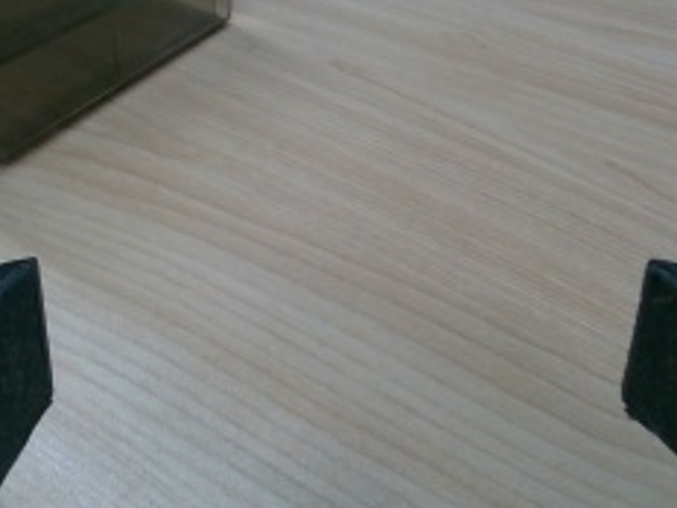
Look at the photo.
**what's the real distance the spot at column 255, row 246 to the spot at column 310, row 48
[centimeters] Answer in JSON.**
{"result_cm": 12.5}

**What's the distance to the spot at column 255, row 246 from the camera position? [centimeters] Answer in JSON.**
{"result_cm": 19.2}

**What is the Euclidean distance between the spot at column 287, row 308 and the spot at column 126, row 132? [centimeters] Answer in JSON.**
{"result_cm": 9.6}

**Tell me if the spot at column 287, row 308 is nearer to the camera than 37 centimetres. Answer in JSON.**
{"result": true}

**the depth at the spot at column 310, row 48? [centimeters] Answer in JSON.**
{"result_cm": 27.9}

**Depth reading at the spot at column 240, row 232? [centimeters] Answer in JSON.**
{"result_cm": 19.5}

